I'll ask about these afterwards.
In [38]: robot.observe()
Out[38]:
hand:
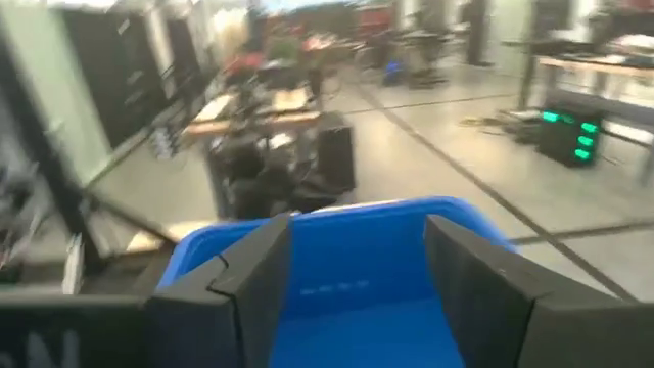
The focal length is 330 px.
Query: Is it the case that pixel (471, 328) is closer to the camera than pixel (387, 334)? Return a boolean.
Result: true
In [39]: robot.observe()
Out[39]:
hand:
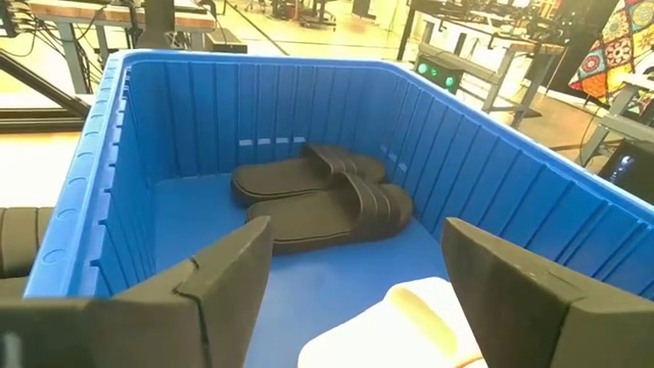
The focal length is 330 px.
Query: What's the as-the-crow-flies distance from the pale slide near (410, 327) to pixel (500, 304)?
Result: 29.4 centimetres
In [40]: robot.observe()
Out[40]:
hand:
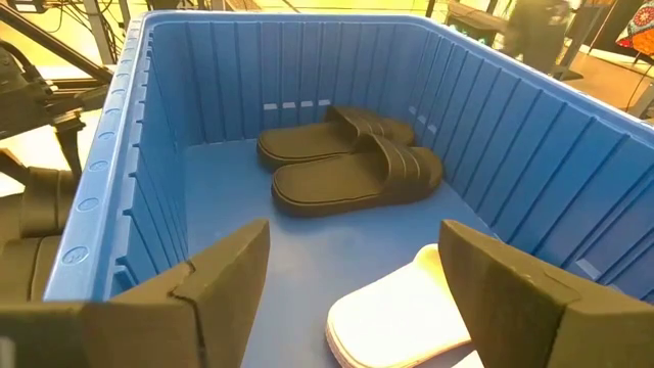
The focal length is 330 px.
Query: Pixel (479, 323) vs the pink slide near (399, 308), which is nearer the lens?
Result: pixel (479, 323)
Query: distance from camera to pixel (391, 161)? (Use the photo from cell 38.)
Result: 351.2 centimetres
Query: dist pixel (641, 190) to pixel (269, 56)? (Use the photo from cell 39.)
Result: 278.9 centimetres
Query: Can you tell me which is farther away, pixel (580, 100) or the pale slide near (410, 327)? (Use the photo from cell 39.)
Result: pixel (580, 100)
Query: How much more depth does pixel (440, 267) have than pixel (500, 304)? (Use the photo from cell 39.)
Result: 38.1 centimetres
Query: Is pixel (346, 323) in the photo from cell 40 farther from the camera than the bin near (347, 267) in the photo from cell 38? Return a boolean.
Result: false
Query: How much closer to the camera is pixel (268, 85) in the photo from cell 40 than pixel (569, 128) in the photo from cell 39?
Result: 337.6 centimetres
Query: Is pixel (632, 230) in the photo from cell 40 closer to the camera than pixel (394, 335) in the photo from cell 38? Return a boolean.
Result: true
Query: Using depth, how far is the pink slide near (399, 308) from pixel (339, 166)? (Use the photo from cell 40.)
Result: 22.1 centimetres
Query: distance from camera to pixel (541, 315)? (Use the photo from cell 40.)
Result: 6.5 centimetres
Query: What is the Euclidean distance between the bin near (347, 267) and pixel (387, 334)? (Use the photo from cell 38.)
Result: 12.6 centimetres
